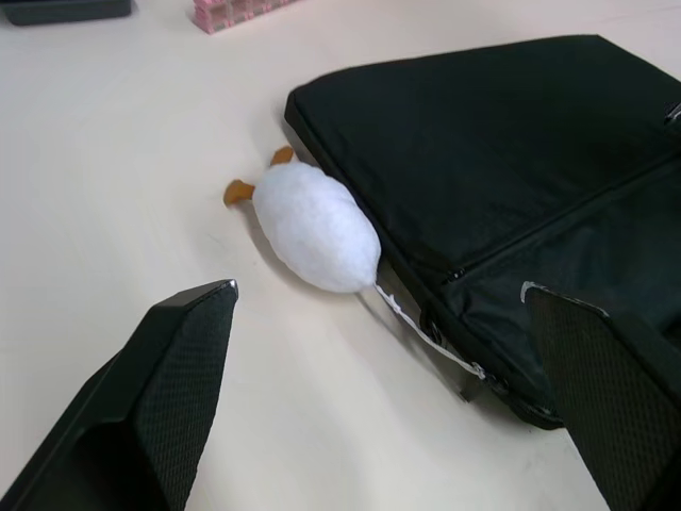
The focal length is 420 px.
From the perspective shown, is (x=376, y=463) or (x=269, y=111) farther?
(x=269, y=111)

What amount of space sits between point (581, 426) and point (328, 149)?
246 mm

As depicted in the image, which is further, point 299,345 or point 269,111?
point 269,111

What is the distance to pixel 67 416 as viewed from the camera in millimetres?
58

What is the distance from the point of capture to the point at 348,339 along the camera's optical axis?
251mm

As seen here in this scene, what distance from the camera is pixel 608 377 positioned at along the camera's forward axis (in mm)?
71

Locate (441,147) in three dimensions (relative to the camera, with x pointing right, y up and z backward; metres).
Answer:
(0.072, 0.077, -0.299)

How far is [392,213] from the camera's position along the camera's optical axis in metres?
0.26

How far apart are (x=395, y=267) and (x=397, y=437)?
0.09 metres

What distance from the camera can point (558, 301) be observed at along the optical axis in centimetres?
8.6

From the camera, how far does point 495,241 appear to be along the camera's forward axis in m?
0.25

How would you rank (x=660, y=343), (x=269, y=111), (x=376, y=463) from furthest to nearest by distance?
(x=269, y=111) > (x=376, y=463) > (x=660, y=343)

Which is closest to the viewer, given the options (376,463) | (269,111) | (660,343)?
(660,343)

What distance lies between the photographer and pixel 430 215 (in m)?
0.26

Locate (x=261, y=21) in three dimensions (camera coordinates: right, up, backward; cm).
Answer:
(-8.6, 25.3, -45.1)

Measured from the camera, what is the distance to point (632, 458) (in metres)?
0.06

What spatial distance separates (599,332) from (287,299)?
0.675 ft

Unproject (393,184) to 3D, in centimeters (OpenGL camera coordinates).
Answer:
(3.4, 4.5, -27.3)

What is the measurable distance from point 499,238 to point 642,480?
197 mm

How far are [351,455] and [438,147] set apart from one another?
20.9cm

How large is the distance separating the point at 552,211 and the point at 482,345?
112mm

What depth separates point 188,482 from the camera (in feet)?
0.23
